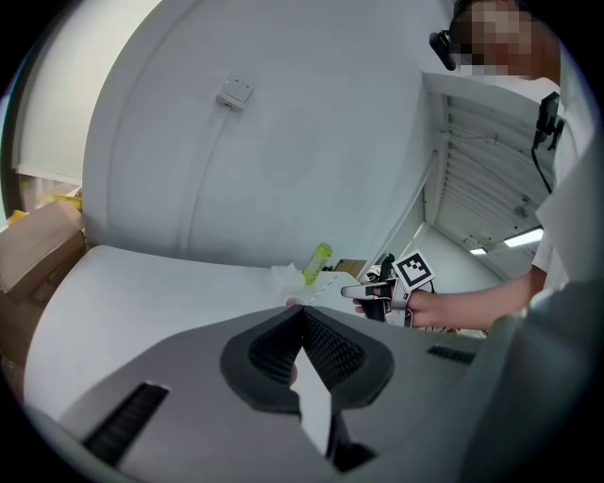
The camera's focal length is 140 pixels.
* **nearer to lens (point (x=283, y=292) / point (x=343, y=176)):** Point (x=283, y=292).
* **point (x=368, y=267) vs point (x=321, y=259) nearer:** Point (x=321, y=259).
* **true distance point (x=176, y=179) to point (x=321, y=259):** 53 centimeters.
* **Distance (point (x=368, y=267), point (x=283, y=292)):** 161 centimeters.
* **depth reading for point (x=176, y=179):** 30 centimeters.
* **point (x=291, y=284) z-depth:** 44 centimeters.
